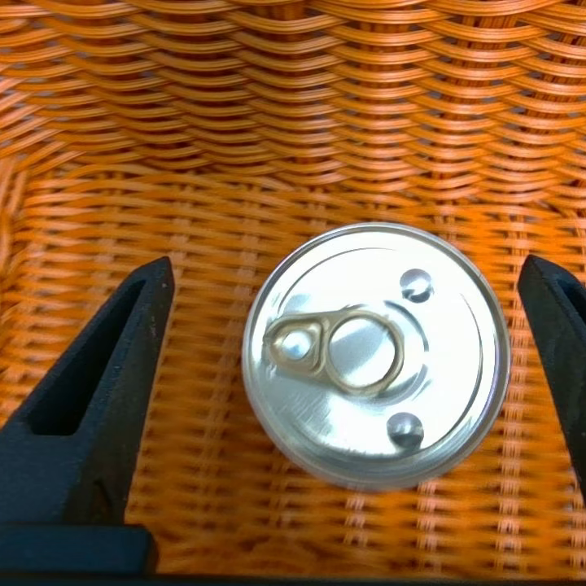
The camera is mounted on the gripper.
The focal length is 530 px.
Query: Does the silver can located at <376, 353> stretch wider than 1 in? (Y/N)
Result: Y.
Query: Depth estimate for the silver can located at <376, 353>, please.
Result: Roughly 5 in.
